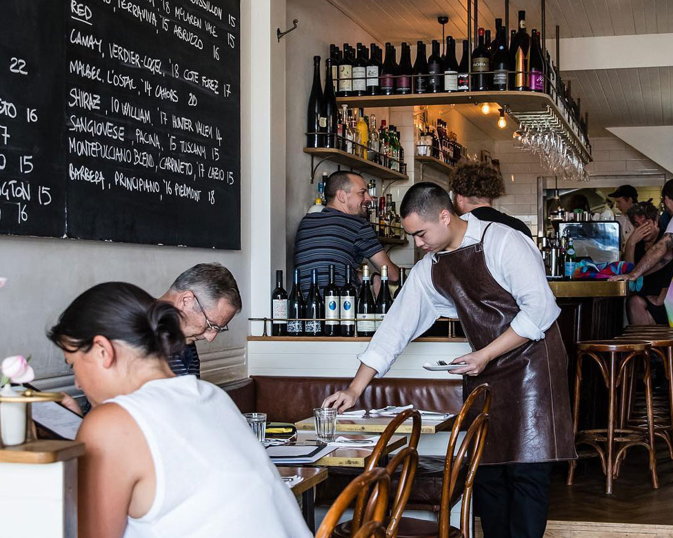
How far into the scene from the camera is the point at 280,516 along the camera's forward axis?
1.84 m

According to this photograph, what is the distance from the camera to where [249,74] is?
5307 mm

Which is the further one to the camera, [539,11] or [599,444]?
[539,11]

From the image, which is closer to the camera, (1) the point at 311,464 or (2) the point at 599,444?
(1) the point at 311,464

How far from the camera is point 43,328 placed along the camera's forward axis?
11.5ft

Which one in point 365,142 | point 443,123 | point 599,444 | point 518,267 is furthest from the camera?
point 443,123

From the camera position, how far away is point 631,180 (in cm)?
1223

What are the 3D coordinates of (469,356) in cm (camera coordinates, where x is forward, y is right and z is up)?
(365, 48, -32)

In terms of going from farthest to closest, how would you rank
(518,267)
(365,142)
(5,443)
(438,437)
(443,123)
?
(443,123) → (365,142) → (438,437) → (518,267) → (5,443)

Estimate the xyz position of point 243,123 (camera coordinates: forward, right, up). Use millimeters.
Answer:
(5208, -483, 757)

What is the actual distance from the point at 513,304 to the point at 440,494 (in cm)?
81

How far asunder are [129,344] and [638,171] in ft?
36.5

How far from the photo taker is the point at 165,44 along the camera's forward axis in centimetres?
430

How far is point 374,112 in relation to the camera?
788cm

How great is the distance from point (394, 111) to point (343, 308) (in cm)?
334

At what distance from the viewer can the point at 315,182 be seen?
6522mm

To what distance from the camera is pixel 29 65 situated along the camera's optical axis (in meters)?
3.32

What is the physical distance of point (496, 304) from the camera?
3.74 metres

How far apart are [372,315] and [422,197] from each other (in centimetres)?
150

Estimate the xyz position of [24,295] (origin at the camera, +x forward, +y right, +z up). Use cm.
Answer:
(341, -106, -9)

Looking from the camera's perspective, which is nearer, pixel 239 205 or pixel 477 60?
pixel 239 205

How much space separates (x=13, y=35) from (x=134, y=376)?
1784 mm

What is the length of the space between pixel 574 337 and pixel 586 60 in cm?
335
